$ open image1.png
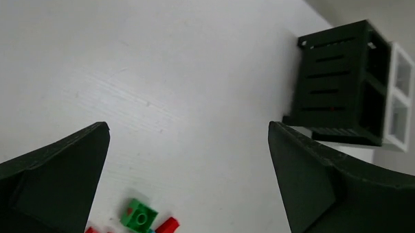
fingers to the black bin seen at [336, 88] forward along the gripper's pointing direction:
21 cm
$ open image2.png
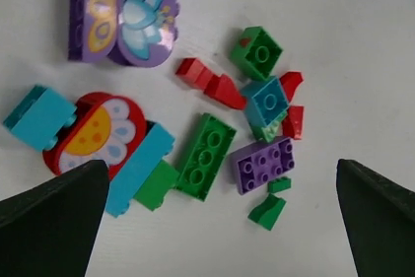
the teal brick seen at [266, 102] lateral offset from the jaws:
Right by 3 cm
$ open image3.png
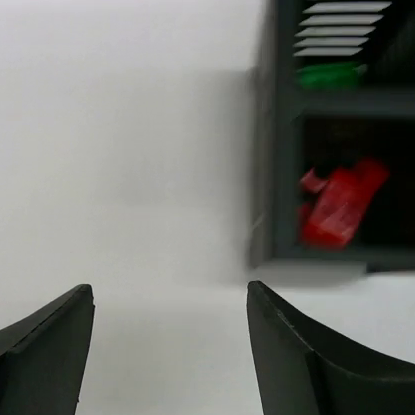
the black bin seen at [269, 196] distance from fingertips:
10 cm
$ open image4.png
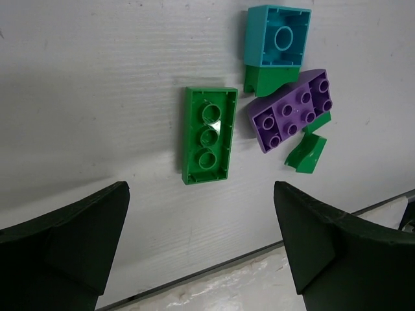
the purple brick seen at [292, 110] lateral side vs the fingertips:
Right
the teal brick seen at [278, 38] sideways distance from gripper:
Right by 5 cm
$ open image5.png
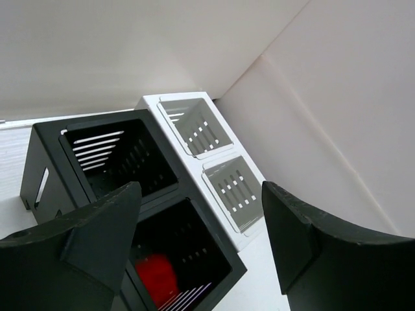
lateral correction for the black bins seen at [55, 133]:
Left
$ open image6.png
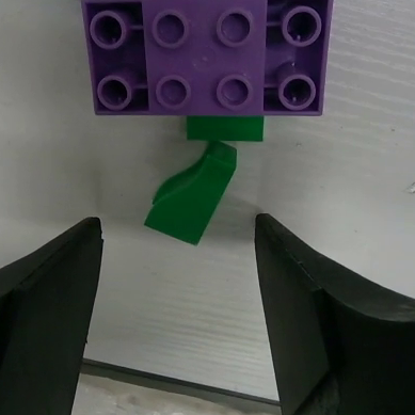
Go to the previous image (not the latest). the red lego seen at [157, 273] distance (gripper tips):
16 cm
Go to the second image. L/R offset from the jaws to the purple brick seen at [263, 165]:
Right by 3 cm
